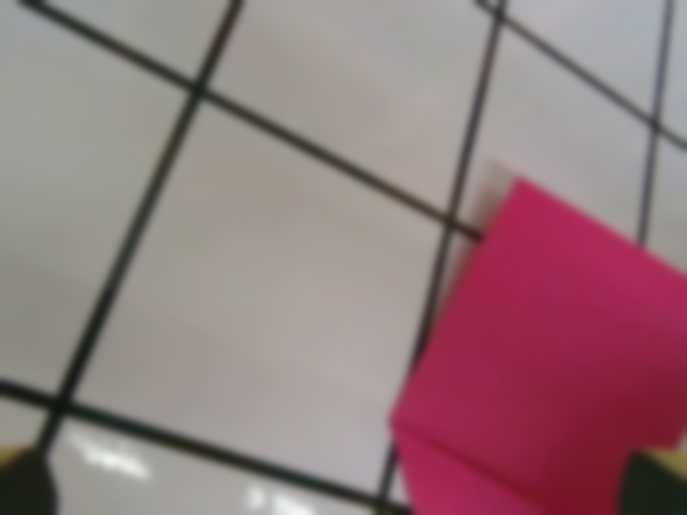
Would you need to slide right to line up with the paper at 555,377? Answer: yes
